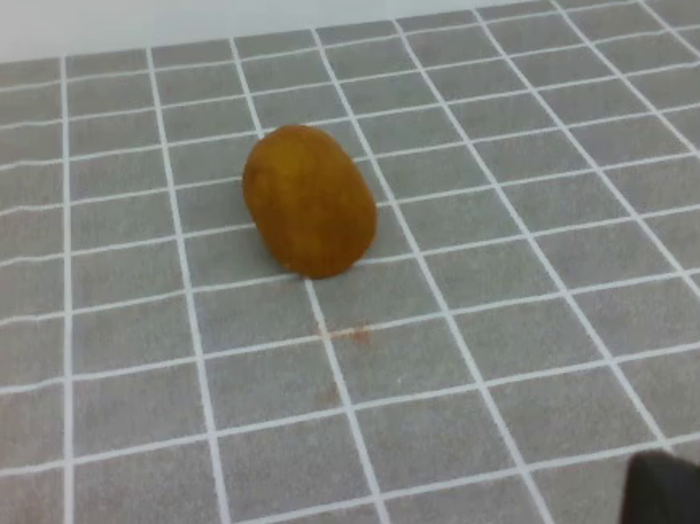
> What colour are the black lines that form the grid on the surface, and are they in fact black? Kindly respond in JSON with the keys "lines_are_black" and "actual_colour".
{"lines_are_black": false, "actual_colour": "white"}
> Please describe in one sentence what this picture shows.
A rounded, oblong, brownish-orange object that resembles a fruit rests on a grey surface marked with a grid of white lines, with a blurred dark shape at the lower right corner.
> Can you estimate how far the fruit at 309,200 is from pixel 44,262? Tell me briefly.
Somewhere around 118 mm.
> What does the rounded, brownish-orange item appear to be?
It appears to be an oblong fruit, possibly a mango.
> What's the depth to the fruit at 309,200? Tell me briefly.
399 mm, roughly.
